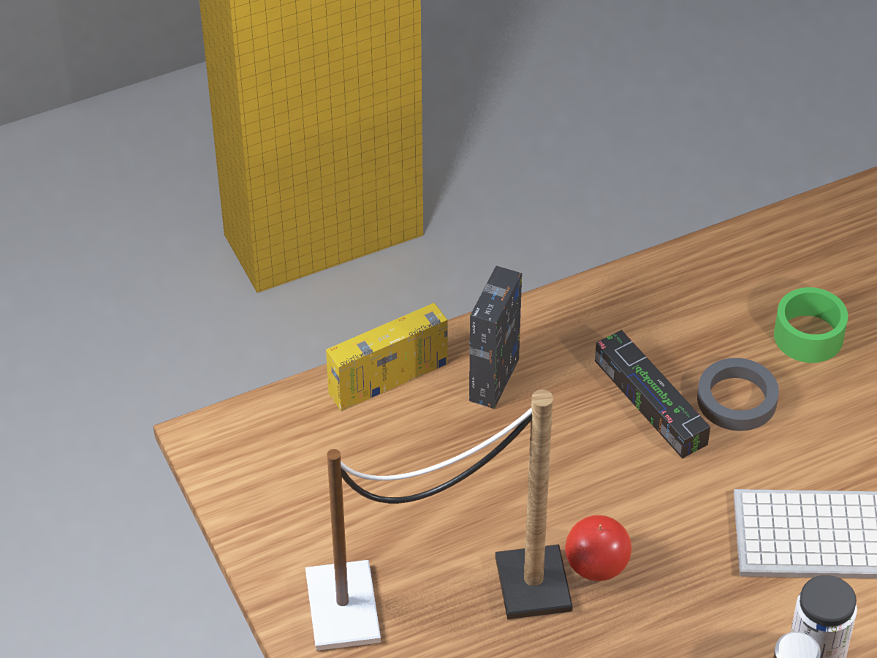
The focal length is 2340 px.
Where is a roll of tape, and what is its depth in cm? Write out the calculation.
Pixel: (733, 416)
Edge pixels: (698, 388), (776, 400)
Apparent size = √((776 - 698)² + (400 - 388)²) = 79 px
Actual size ≈ 10.6 cm
Depth = focal length × actual size / apparent size = 2340 × 10.6 / 79 = 314.0 cm
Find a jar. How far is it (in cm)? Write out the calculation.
Pixel: (826, 614)
Edge pixels: (818, 643), (833, 576)
Apparent size = √((833 - 818)² + (643 - 576)²) = 69 px
Actual size ≈ 8.2 cm
Depth = focal length × actual size / apparent size = 2340 × 8.2 / 69 = 278.1 cm
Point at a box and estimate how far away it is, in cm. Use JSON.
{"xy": [495, 336], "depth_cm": 303.3}
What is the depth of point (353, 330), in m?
4.484
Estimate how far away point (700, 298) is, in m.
3.274
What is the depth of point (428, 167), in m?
4.769
